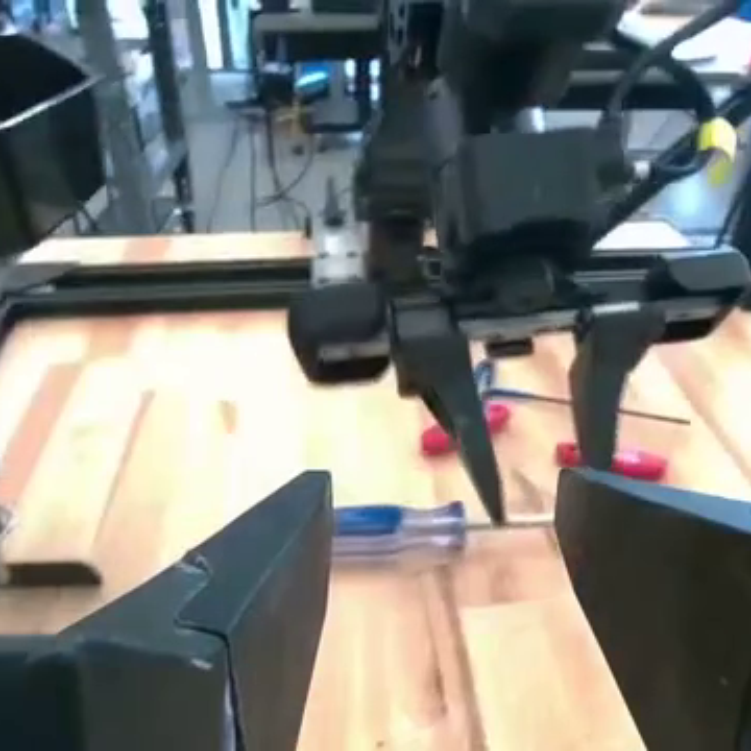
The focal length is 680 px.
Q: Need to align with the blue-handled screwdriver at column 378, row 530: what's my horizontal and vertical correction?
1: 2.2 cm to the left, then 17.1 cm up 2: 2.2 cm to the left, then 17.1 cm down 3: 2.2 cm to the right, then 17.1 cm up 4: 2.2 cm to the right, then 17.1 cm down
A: 2
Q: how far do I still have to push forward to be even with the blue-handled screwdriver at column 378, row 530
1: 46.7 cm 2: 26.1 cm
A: 2
